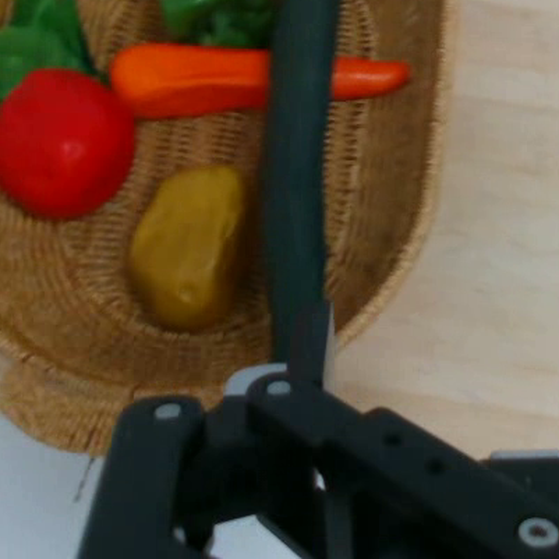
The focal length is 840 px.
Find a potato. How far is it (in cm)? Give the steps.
Pixel: (186, 247)
Edge pixels: (179, 331), (195, 167)
Size in the image = sqrt((195 - 179)^2 + (331 - 167)^2) = 165 px
Real size: about 8.9 cm
Depth = focal length * real size / size in the image = 840 * 8.9 / 165 = 45.3 cm
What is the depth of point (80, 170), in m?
0.446
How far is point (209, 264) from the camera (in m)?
0.434
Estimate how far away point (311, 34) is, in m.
0.471
